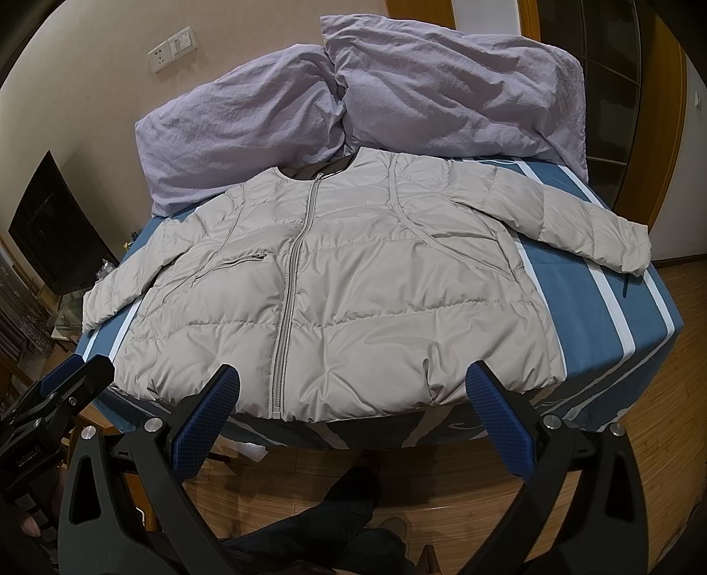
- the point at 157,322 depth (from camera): 13.0 in
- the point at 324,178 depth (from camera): 20.6 in
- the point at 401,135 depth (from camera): 19.9 in
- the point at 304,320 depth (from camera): 12.0 in
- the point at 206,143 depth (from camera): 19.7 in
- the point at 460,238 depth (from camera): 13.4 in
